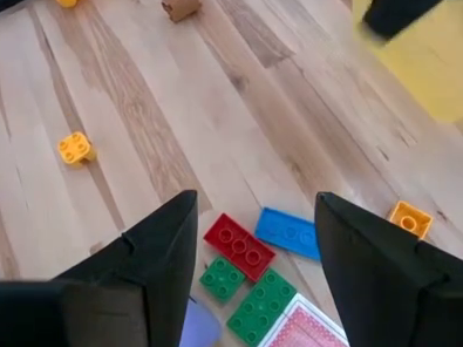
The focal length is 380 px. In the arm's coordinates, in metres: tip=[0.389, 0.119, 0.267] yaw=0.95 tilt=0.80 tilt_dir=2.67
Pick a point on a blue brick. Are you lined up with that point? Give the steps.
Blue brick: at (285, 231)
Going straight down, the gripper lands at: (275, 279)
Offset right in the picture ≈ 0.012 m
Offset up in the picture ≈ 0.044 m
Picture right, in the arm's axes = (cos(yaw), sin(yaw)) = (cos(0.95), sin(0.95)) = (0.582, 0.813)
Picture up, in the arm's axes = (-sin(yaw), cos(yaw)) = (-0.813, 0.582)
Move = offset right · picture right + offset up · picture up = 0.012 · (0.582, 0.813) + 0.044 · (-0.813, 0.582) = (-0.029, 0.035) m
New position = tip + move = (0.389, 0.119) + (-0.029, 0.035) = (0.360, 0.154) m
Length of the move = √((-0.029)² + 0.035²) = 0.045 m
Lined up (within 0.02 m)? 0.045 ≥ 0.02, so no
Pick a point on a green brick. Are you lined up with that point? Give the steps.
Green brick: at (264, 304)
Going straight down, the gripper lands at: (275, 279)
Offset right in the picture ≈ -0.010 m
Offset up in the picture ≈ -0.020 m
Picture right, in the arm's axes = (cos(yaw), sin(yaw)) = (cos(0.95), sin(0.95)) = (0.582, 0.813)
Picture up, in the arm's axes = (-sin(yaw), cos(yaw)) = (-0.813, 0.582)
Move = offset right · picture right + offset up · picture up = -0.010 · (0.582, 0.813) + (-0.020) · (-0.813, 0.582) = (0.010, -0.020) m
New position = tip + move = (0.389, 0.119) + (0.010, -0.020) = (0.399, 0.099) m
Length of the move = √(0.010² + (-0.020)²) = 0.022 m
Lined up (within 0.02 m)? 0.022 ≥ 0.02, so no
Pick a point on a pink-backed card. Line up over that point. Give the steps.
Pink-backed card: at (304, 332)
Going straight down, the gripper lands at: (275, 279)
Offset right in the picture ≈ 0.023 m
Offset up in the picture ≈ -0.043 m
Picture right, in the arm's axes = (cos(yaw), sin(yaw)) = (cos(0.95), sin(0.95)) = (0.582, 0.813)
Picture up, in the arm's axes = (-sin(yaw), cos(yaw)) = (-0.813, 0.582)
Move = offset right · picture right + offset up · picture up = 0.023 · (0.582, 0.813) + (-0.043) · (-0.813, 0.582) = (0.048, -0.006) m
New position = tip + move = (0.389, 0.119) + (0.048, -0.006) = (0.437, 0.113) m
Length of the move = √(0.048² + (-0.006)²) = 0.048 m
Already lined up (within 0.02 m)? 0.048 ≥ 0.02, so no
